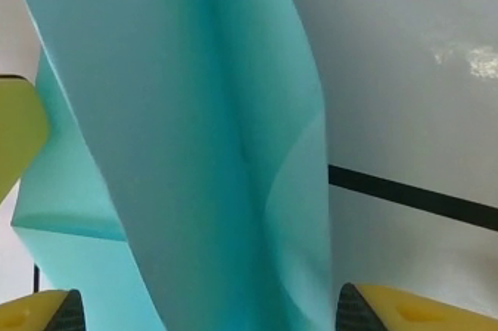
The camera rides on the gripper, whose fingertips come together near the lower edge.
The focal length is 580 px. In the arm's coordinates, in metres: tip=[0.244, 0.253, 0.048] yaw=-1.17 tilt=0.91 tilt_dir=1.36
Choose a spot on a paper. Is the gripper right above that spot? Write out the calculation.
Paper: pixel (220, 267)
Spot straight below the gripper: (321, 278)
Offset right in the picture ≈ -0.016 m
Offset up in the picture ≈ 0.001 m
Picture right, in the arm's axes = (cos(yaw), sin(yaw)) = (cos(-1.17), sin(-1.17)) = (0.390, -0.921)
Picture up, in the arm's axes = (-sin(yaw), cos(yaw)) = (0.921, 0.390)
Move = offset right × picture right + offset up × picture up = -0.016 × (0.390, -0.921) + 0.001 × (0.921, 0.390) = (-0.005, 0.015) m
Target = tip + move = (0.244, 0.253) + (-0.005, 0.015) = (0.239, 0.268) m
Length of the move = √((-0.005)² + 0.015²) = 0.016 m
Lined up (within 0.02 m)? 0.016 < 0.02, so yes
